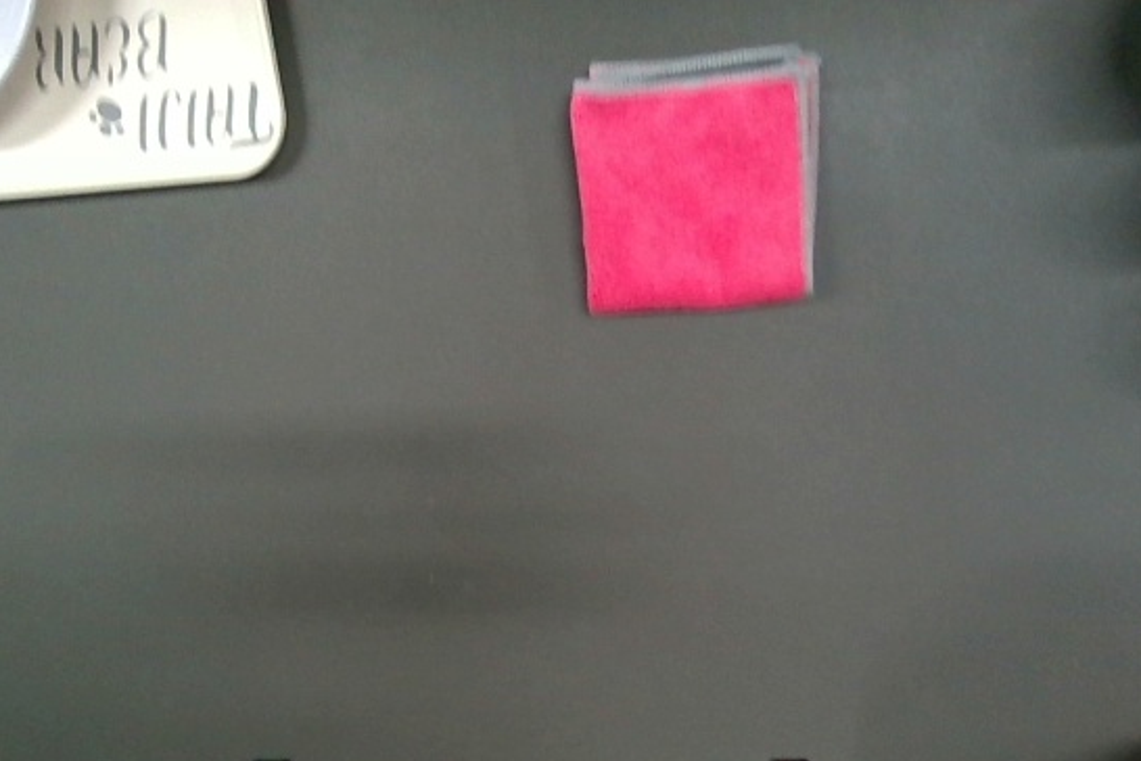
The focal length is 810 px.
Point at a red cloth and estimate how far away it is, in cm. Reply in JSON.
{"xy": [696, 170], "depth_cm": 42.2}
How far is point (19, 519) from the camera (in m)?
0.55
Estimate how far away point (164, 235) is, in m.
0.47
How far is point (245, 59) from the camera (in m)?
0.43
